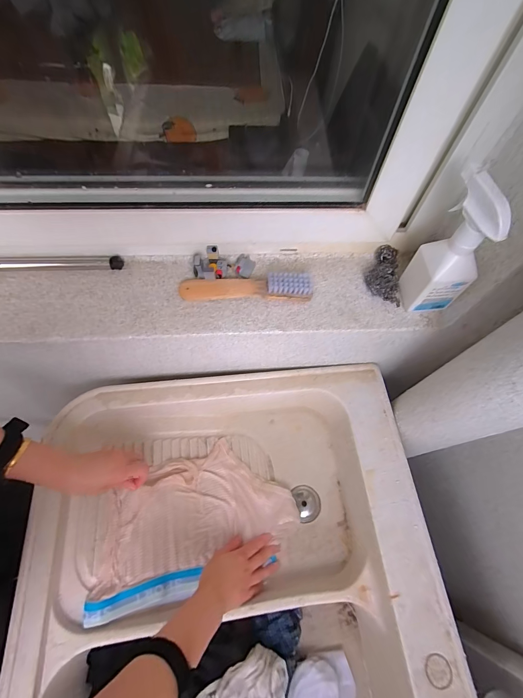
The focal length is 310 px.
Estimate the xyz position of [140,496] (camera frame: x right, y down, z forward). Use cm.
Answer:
(-20.1, 24.5, 52.3)

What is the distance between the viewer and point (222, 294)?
1.595ft

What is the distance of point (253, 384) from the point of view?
1.894 feet

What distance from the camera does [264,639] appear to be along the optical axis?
1.747 ft

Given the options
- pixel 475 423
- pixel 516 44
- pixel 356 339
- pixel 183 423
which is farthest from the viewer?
pixel 183 423

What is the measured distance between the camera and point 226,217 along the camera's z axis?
439 mm

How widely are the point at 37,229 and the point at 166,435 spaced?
387 mm

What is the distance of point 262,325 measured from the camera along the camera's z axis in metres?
0.48

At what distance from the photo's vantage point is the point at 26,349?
18.45 inches

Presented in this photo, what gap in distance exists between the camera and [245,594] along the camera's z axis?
1.615 feet

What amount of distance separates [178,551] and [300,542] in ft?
0.70

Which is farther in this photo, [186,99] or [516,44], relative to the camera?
[186,99]

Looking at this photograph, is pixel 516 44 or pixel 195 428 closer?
pixel 516 44

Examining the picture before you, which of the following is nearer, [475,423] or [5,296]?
[475,423]

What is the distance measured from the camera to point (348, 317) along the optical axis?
496mm

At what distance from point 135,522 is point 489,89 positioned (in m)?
0.73

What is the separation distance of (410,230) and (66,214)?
502 millimetres

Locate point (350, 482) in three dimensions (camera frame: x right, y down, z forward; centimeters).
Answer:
(17.5, 26.0, 61.5)

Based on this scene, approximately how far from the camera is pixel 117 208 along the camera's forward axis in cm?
42.1

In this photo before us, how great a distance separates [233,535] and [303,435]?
8.95 inches

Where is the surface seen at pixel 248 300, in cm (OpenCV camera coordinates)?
(-2.0, -7.7, 49.5)

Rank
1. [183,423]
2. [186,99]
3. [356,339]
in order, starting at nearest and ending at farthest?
[356,339] < [183,423] < [186,99]

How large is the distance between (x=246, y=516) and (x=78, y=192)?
575mm
